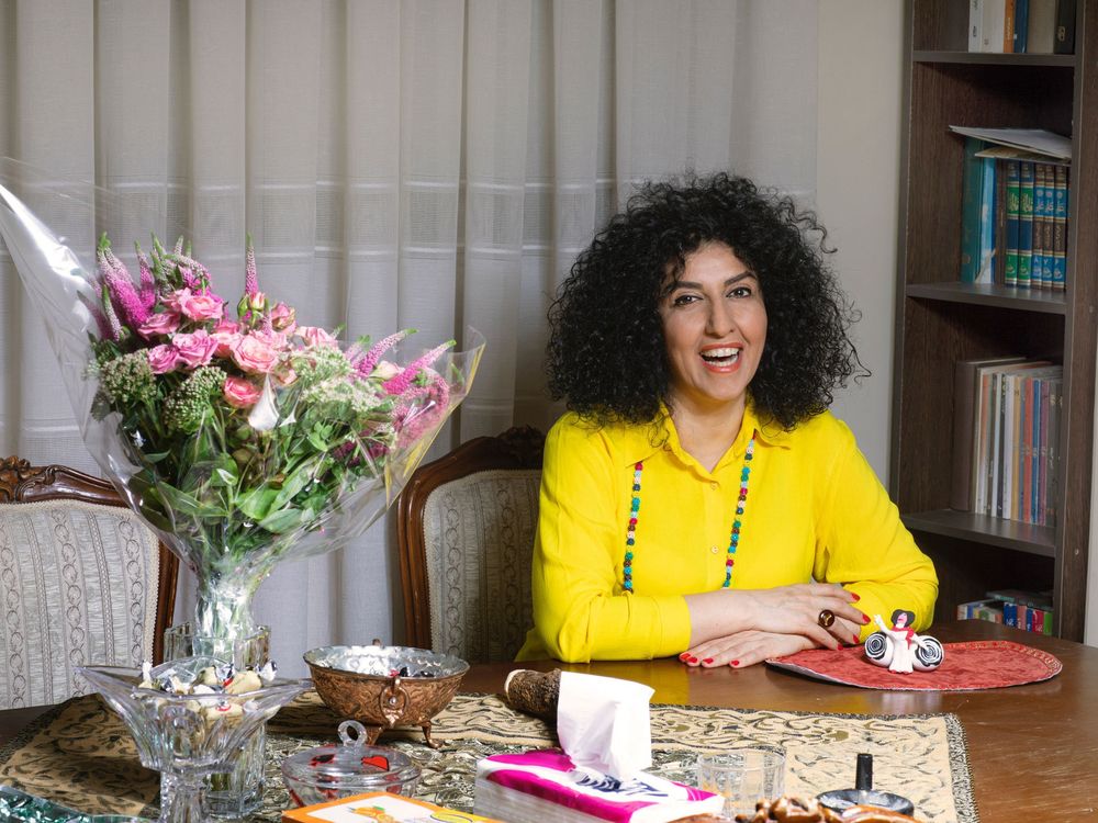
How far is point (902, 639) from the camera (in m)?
2.85
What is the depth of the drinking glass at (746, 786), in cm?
244.0
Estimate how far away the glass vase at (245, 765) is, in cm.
247.9
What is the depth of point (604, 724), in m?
2.47
